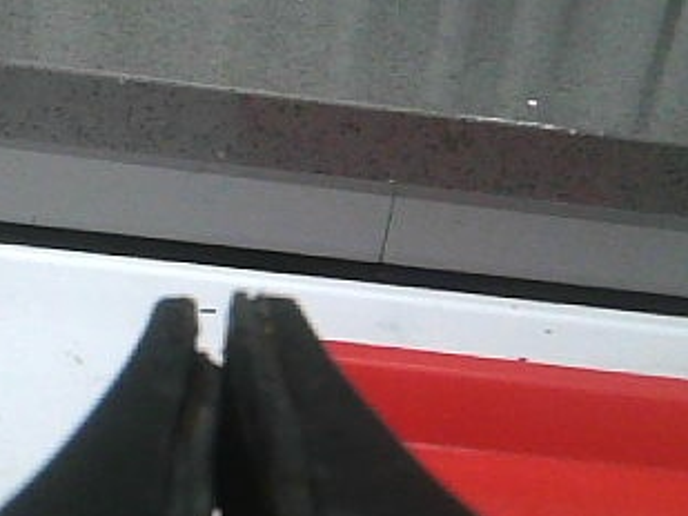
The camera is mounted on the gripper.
Which object has the greater depth, pixel (27, 454) or pixel (254, 152)?
Answer: Pixel (254, 152).
In this photo, does pixel (7, 47) lie less than 40 centimetres from the point the shot was taken from? Answer yes or no.
Answer: No.
Let me know the depth of pixel (274, 50). Give it in cm. A rough figure will do. Say it as you would aloud.
Answer: Fifty-eight centimetres.
